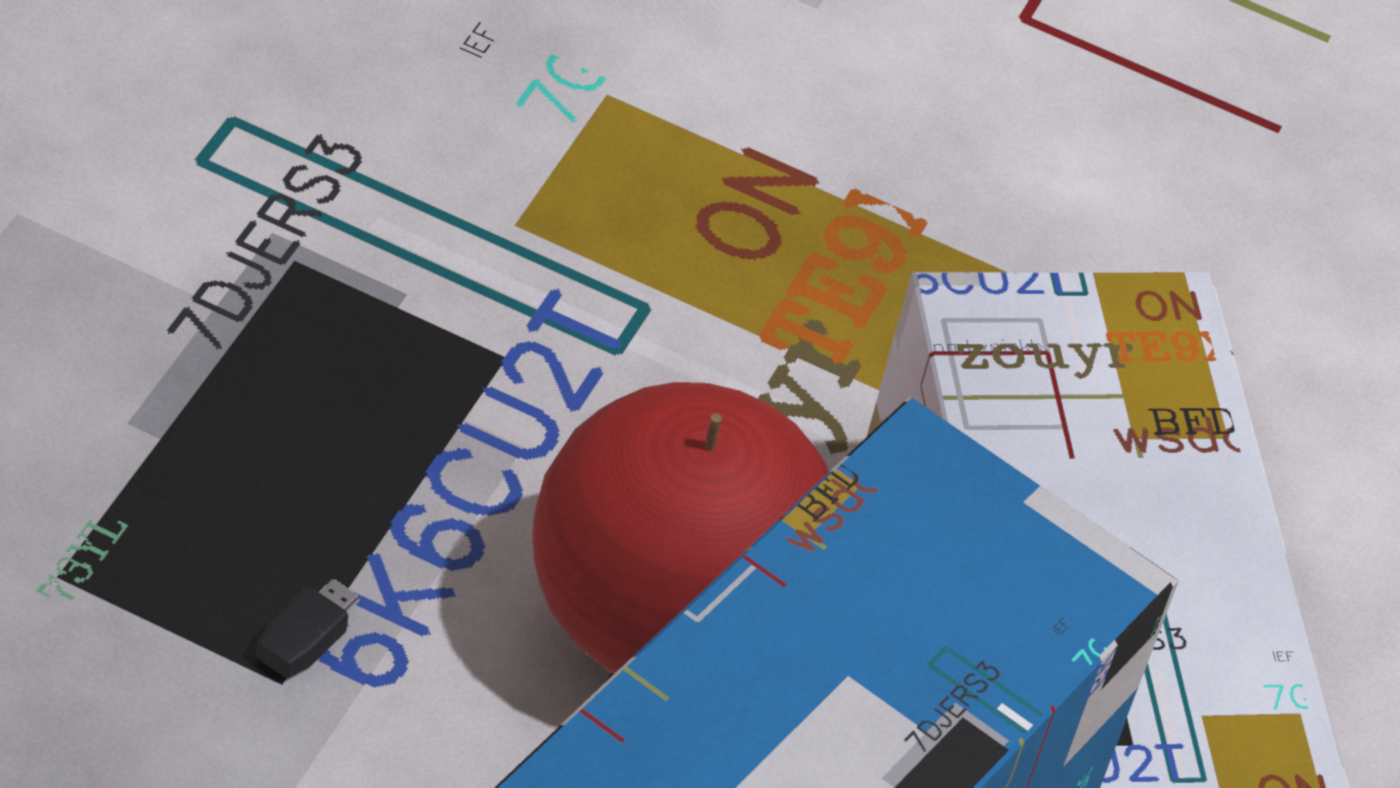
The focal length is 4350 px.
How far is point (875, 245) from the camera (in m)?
1.10
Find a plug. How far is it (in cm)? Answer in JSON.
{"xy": [306, 628], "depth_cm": 98.8}
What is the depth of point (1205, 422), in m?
0.98
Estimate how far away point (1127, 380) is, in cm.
98.1
